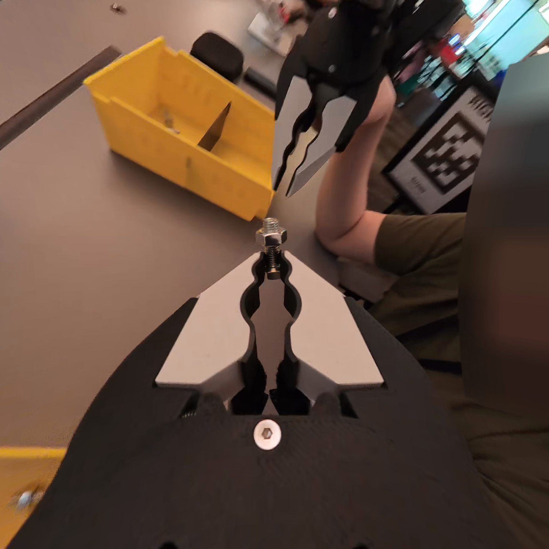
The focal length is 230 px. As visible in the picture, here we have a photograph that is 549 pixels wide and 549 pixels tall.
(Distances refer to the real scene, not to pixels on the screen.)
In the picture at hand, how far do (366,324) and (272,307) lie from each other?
324 mm

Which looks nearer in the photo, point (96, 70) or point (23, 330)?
point (23, 330)

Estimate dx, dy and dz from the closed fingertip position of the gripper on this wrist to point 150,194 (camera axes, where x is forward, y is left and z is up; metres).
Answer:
(0.236, 0.209, 0.121)

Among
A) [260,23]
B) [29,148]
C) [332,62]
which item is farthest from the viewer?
[260,23]

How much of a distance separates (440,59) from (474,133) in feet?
12.986

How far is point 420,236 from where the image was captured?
390 millimetres

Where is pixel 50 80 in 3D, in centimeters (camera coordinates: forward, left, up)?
(39.3, 38.2, 33.1)

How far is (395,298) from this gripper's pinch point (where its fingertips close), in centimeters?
37.5

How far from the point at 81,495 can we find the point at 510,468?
36.4 centimetres

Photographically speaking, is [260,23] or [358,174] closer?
[358,174]

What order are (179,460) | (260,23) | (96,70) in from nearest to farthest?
(179,460)
(96,70)
(260,23)

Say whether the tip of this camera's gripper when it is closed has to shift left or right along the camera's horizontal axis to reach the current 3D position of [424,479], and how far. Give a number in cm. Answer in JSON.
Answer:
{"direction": "right", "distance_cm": 2.9}

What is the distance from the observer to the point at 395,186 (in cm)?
79.5

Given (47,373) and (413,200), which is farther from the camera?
(413,200)

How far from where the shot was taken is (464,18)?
11.119ft

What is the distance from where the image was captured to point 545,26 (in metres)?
3.899

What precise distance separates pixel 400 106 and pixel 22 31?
15.359 ft

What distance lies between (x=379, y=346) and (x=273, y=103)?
2.918 ft

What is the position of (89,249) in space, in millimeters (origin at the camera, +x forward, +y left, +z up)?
(313, 251, 34)

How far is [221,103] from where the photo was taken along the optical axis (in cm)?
46.7

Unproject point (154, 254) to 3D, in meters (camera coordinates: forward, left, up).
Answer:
(0.349, 0.182, 0.031)

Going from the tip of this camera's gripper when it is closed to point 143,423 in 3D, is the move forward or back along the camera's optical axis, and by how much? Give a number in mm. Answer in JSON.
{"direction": "back", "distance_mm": 97}

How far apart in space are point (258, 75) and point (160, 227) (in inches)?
26.80

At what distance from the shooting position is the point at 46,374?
24.5 cm

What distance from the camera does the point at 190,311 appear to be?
89 mm

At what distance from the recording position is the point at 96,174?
360mm

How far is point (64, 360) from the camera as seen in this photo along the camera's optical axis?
0.256 metres
